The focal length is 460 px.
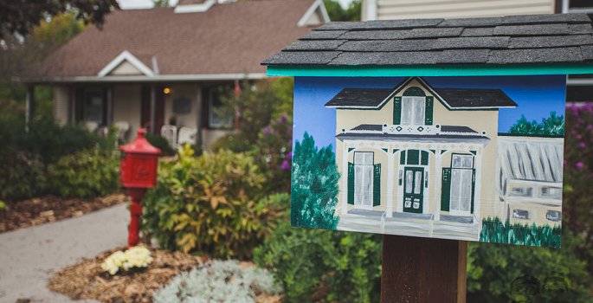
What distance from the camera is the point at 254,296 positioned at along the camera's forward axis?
3623 millimetres

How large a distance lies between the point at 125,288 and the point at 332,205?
2.67 metres

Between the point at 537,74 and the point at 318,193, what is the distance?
88 centimetres

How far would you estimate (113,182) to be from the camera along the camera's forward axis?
8312 millimetres

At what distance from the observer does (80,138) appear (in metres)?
8.24

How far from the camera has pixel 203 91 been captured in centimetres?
1429

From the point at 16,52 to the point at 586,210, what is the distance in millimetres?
16857

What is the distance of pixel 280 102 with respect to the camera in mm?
9094

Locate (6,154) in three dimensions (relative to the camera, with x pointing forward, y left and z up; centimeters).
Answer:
(725, 462, -5)

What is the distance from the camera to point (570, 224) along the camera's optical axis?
442 cm

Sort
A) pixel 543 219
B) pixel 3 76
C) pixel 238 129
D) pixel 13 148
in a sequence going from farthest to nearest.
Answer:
pixel 3 76
pixel 238 129
pixel 13 148
pixel 543 219

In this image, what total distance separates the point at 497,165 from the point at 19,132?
8.06 meters

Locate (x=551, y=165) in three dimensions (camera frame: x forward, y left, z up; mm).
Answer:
(1593, -893, -50)

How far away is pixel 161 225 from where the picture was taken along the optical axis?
15.1 ft

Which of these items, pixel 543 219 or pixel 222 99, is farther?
pixel 222 99

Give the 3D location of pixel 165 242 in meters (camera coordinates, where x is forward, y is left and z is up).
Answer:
(4.67, 1.34, -0.94)

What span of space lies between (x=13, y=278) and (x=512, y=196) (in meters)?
4.42

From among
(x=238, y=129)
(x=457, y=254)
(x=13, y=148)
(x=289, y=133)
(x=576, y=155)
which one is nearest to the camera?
(x=457, y=254)

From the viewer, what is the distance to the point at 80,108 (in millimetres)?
15641

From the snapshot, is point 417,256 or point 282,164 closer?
point 417,256

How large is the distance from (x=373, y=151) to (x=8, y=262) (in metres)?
4.58

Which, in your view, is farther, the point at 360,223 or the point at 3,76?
the point at 3,76

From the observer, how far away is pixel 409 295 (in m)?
2.16
